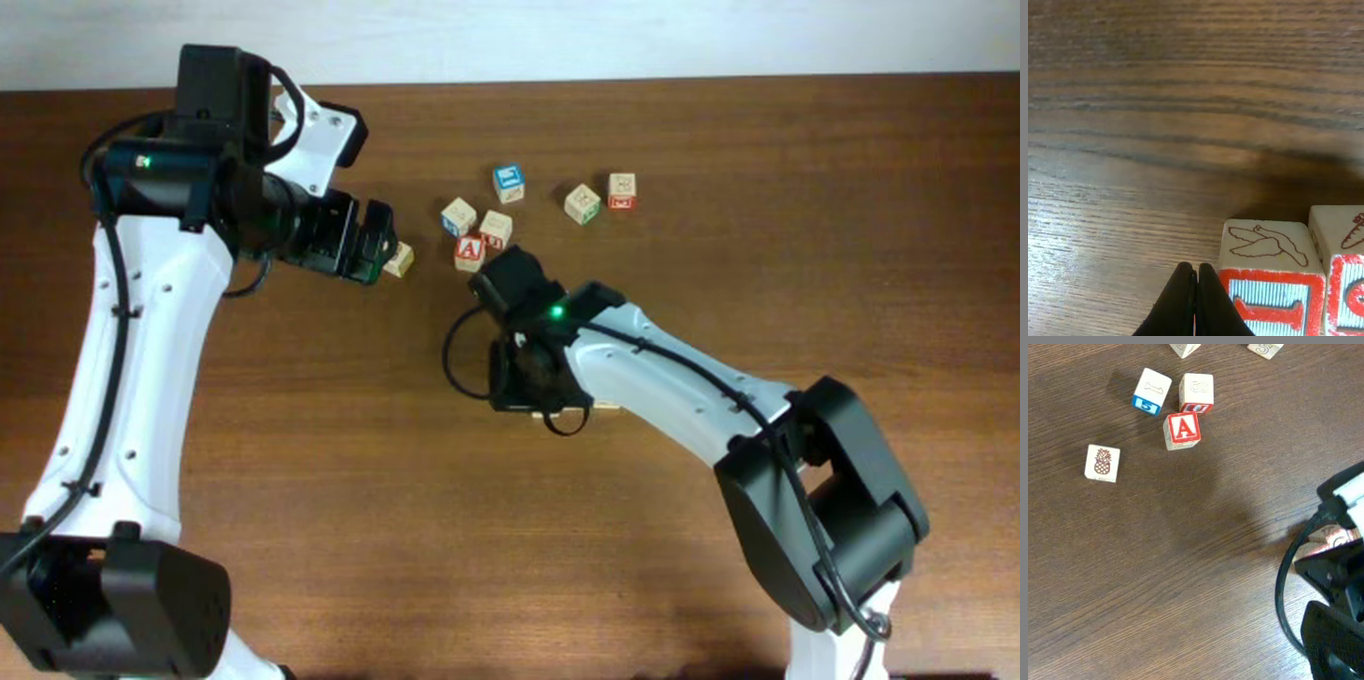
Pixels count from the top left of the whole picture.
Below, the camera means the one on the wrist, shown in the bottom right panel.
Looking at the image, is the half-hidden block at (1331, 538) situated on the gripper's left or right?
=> Hmm, right.
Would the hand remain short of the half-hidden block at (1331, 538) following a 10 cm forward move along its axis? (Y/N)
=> Y.
